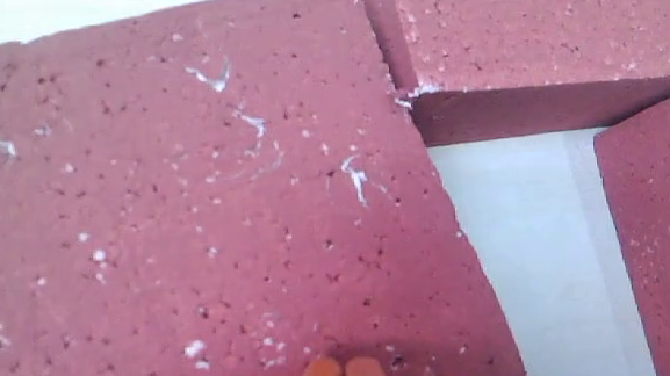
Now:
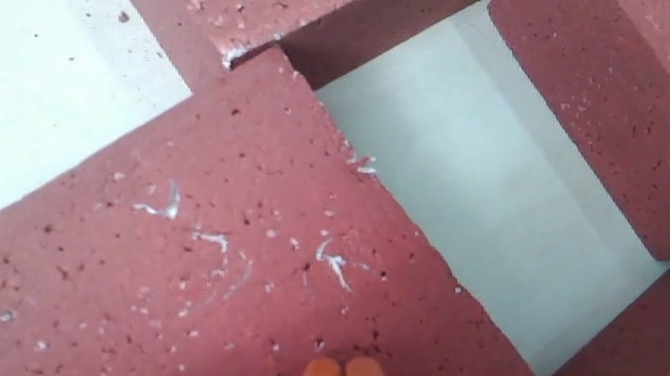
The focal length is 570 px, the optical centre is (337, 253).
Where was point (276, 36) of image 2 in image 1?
[465, 88]
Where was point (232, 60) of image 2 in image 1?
[426, 91]
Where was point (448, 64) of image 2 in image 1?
[550, 170]
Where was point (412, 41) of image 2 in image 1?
[528, 139]
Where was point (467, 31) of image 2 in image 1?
[572, 150]
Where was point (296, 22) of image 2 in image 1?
[484, 84]
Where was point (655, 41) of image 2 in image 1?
out of view
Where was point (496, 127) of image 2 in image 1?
[572, 237]
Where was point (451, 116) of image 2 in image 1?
[539, 213]
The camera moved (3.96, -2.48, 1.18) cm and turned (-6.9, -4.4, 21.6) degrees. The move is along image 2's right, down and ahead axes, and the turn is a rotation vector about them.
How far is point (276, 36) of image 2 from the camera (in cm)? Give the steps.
Same point in image 1: (465, 88)
Lens distortion: small
Without the rotation = (465, 88) rotated by (6.9, 4.4, -21.6) degrees = (430, -39)
Parallax in x = 430 − 276 = 154 px
Pixels from centre = 430 − 337 = 93 px
Depth = (focal length × move right − pixels from centre × move ahead) / parallax = (570 × 3.96 − 93 × 1.18) / 154 = (2257.2 − 109.74) / 154 = 2147.46 / 154 = 13.9 cm
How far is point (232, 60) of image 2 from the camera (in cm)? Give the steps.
Same point in image 1: (426, 91)
Lens distortion: small
Without the rotation = (426, 91) rotated by (6.9, 4.4, -21.6) degrees = (392, -18)
Parallax in x = 392 − 232 = 160 px
Pixels from centre = 392 − 337 = 55 px
Depth = (focal length × move right − pixels from centre × move ahead) / parallax = (570 × 3.96 − 55 × 1.18) / 160 = (2257.2 − 64.9) / 160 = 2192.3 / 160 = 13.7 cm
